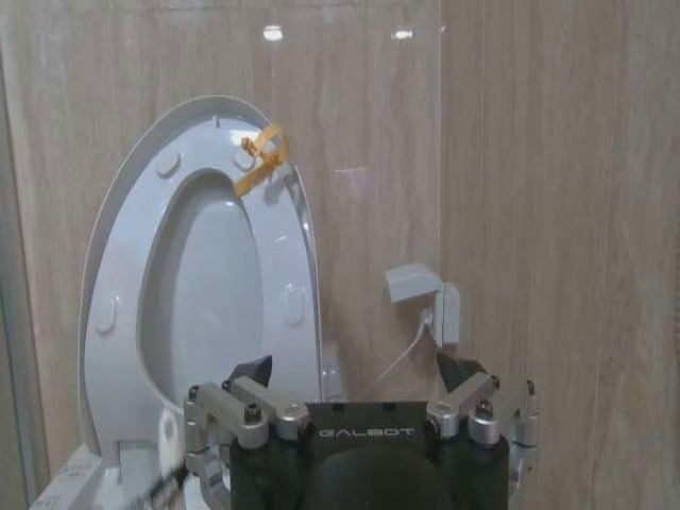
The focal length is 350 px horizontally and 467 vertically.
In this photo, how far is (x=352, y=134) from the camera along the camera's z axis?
880 mm

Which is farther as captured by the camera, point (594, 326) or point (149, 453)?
point (149, 453)

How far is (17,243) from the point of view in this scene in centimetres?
88.3

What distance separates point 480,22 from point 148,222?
659 millimetres

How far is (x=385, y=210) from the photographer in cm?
90.4

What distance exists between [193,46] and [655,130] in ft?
2.925

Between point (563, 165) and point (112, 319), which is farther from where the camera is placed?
point (112, 319)

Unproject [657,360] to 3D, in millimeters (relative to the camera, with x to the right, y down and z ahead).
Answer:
(275, 64, 295)

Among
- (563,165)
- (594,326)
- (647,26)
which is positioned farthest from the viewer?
(563,165)

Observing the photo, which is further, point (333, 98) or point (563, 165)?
point (333, 98)

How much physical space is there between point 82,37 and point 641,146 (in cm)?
109.2

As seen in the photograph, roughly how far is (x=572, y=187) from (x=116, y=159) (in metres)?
0.969

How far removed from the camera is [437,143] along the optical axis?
0.888m

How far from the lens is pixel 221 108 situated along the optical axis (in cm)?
63.0

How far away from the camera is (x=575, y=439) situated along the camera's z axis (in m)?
0.395

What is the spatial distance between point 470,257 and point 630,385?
15.71 inches

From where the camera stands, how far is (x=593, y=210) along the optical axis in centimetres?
36.8

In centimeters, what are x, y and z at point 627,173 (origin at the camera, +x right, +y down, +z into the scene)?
(27.6, -6.4, 32.6)

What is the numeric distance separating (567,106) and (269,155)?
42.5cm

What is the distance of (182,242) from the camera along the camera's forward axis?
2.004ft

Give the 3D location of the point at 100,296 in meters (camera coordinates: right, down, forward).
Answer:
(-0.396, 0.043, 0.563)

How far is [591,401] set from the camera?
371 mm

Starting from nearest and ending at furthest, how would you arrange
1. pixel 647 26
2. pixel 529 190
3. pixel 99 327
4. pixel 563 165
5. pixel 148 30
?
pixel 647 26 < pixel 563 165 < pixel 529 190 < pixel 99 327 < pixel 148 30
